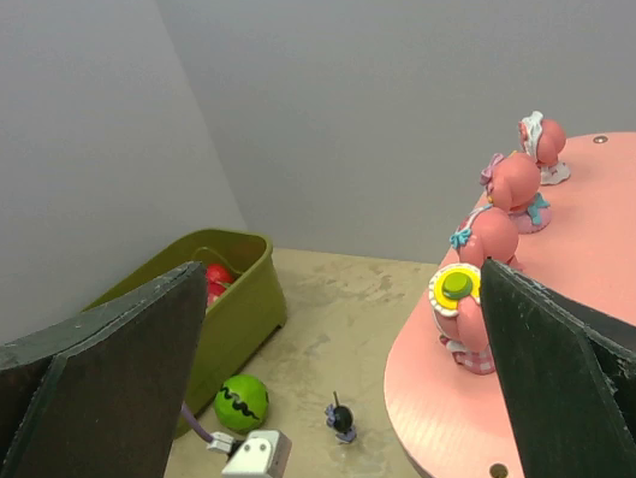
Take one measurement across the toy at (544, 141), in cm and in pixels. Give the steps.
Physical size ≈ 6.4 cm
Endpoints: (530, 116), (565, 179)
Size in pixels = sqrt((565 - 530)^2 + (179 - 116)^2) = 72 px
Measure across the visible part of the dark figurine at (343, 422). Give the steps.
Physical size ≈ 5.8 cm
Endpoints: (329, 405), (354, 437)
Size in pixels = sqrt((354 - 329)^2 + (437 - 405)^2) = 41 px
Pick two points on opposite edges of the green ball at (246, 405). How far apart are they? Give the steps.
Physical size ≈ 7.9 cm
Endpoints: (218, 391), (266, 415)
Size in pixels = sqrt((266 - 218)^2 + (415 - 391)^2) = 54 px
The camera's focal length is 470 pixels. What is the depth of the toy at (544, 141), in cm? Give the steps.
Depth = focal length * physical size / size in pixels = 470 * 6.4 / 72 = 41.8 cm
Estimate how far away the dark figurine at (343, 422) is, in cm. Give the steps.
Depth = focal length * physical size / size in pixels = 470 * 5.8 / 41 = 66.5 cm
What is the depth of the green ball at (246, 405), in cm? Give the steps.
Depth = focal length * physical size / size in pixels = 470 * 7.9 / 54 = 68.8 cm
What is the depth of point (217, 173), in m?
1.147
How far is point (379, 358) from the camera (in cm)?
78.7
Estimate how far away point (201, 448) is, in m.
0.723
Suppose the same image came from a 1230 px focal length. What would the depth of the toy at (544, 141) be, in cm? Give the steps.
Depth = focal length * physical size / size in pixels = 1230 * 6.4 / 72 = 109.3 cm
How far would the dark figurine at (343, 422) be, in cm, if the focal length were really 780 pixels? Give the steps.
Depth = focal length * physical size / size in pixels = 780 * 5.8 / 41 = 110.3 cm
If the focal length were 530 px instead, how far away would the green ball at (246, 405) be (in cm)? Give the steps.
Depth = focal length * physical size / size in pixels = 530 * 7.9 / 54 = 77.5 cm
